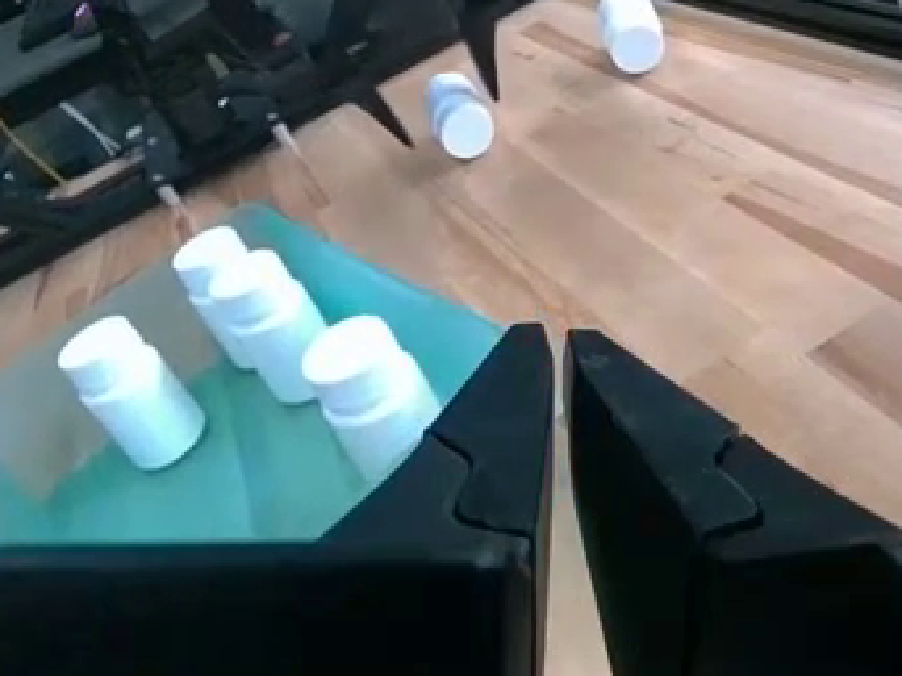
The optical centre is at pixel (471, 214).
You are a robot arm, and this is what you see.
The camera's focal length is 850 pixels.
[request] Where would the bottle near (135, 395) be in the camera's coordinate system (x right, y down, z forward)? Give x, y, z in centimetres.
[reply] (-16.5, 8.5, 39.6)
